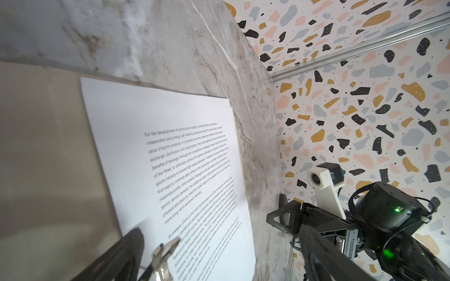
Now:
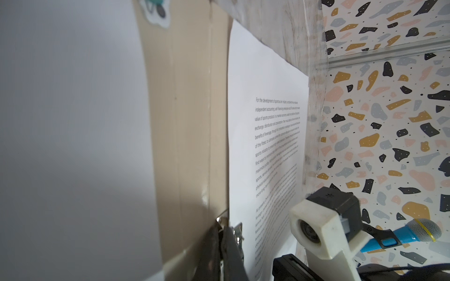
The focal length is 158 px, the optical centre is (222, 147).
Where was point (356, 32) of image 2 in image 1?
[285, 52]
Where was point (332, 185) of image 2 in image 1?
[298, 181]
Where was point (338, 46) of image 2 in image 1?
[275, 63]
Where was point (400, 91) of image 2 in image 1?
[330, 92]
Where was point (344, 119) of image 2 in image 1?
[295, 121]
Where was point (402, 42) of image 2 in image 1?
[321, 54]
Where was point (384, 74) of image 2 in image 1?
[316, 80]
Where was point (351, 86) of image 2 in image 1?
[294, 93]
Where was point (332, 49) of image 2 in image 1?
[272, 66]
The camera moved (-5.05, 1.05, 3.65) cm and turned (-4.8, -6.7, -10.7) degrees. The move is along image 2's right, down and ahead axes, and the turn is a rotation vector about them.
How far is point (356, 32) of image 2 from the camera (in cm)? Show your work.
In image 1: (285, 52)
Lens distortion: small, but non-square pixels can throw off triangulation
Depth ≈ 47.2 cm
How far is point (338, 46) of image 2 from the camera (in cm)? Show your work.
In image 1: (275, 63)
Lens distortion: small, but non-square pixels can throw off triangulation
Depth ≈ 53.8 cm
